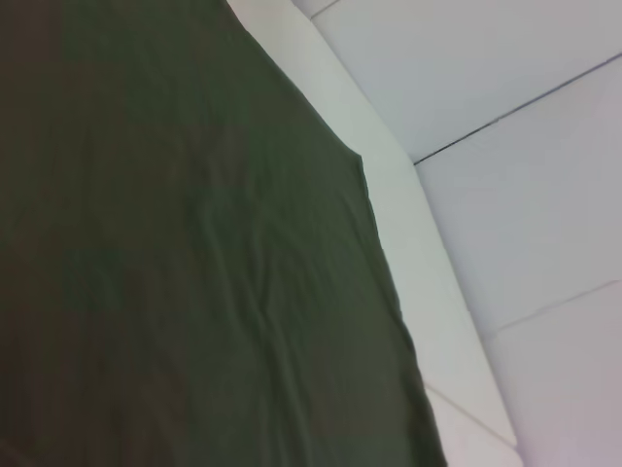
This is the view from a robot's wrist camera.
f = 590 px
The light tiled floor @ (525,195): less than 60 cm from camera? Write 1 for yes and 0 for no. 0
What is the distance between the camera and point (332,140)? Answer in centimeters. Maybe 68.6 cm.
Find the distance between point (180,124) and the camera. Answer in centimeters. Around 38.4 cm.
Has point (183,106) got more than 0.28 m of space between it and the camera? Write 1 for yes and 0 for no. 1
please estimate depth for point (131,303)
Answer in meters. Roughly 0.268 m.
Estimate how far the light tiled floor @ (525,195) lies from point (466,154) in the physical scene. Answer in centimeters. It comes to 14.8 cm.
